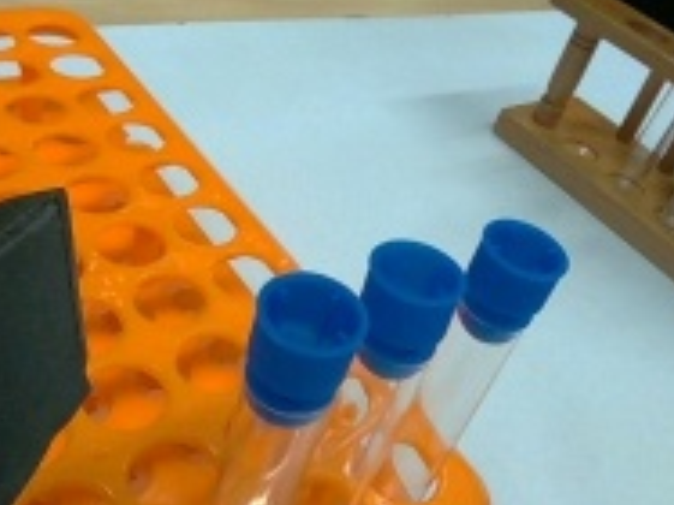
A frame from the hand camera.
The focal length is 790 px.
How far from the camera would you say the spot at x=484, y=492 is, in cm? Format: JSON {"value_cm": 18.2}
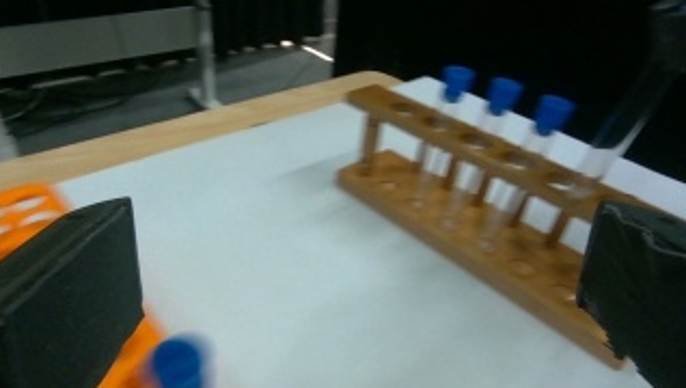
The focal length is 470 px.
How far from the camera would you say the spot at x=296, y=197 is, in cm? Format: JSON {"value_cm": 38.6}
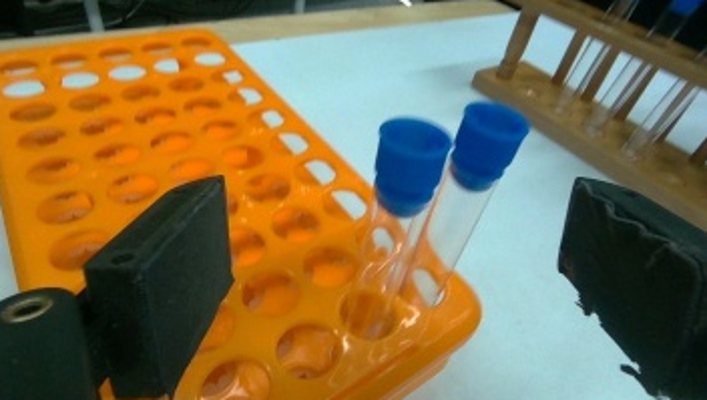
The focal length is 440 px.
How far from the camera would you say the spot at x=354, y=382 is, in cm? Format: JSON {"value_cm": 12.4}
